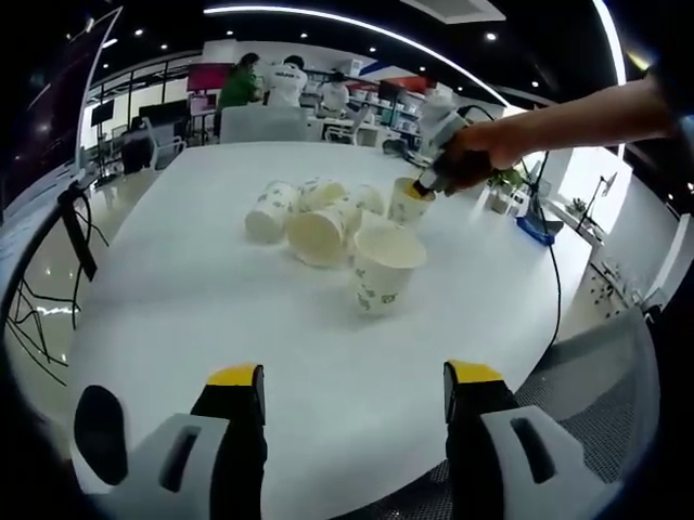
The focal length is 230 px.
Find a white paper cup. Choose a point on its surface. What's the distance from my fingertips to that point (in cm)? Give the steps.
Where the fingertips would meet: pixel (348, 347), depth ≈ 12.4 cm
White paper cup: pixel (406, 210), depth ≈ 36.0 cm
Ahead = object depth - fingertip depth = 36.0 - 12.4 = 23.6 cm
Right of the fingertips ≈ 8.9 cm
Down from the fingertips ≈ -12.8 cm
Total distance = sqrt(ahead^2 + right^2 + down^2) = sqrt(23.6^2 + 8.9^2 + (-12.8)^2) = 28.3 cm
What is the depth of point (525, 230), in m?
0.651
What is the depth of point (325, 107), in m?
3.245
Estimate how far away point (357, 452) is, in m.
0.136
